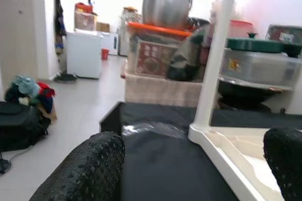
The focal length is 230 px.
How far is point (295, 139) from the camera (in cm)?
8.4
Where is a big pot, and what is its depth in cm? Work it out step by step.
Location: (166, 8)
Opposite edges: (142, 4), (191, 7)
Apparent size = √((191 - 142)² + (7 - 4)²) = 49 px
Physical size ≈ 24.3 cm
Depth = focal length · physical size / apparent size = 230 · 24.3 / 49 = 114.1 cm
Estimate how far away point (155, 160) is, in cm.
42.9
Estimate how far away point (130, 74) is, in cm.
110.6
